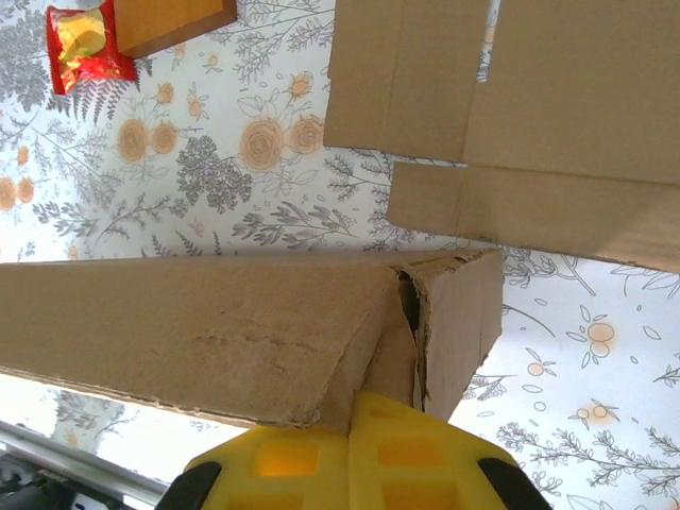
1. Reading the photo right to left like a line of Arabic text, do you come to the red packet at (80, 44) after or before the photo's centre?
after
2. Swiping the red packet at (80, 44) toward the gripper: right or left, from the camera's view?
right
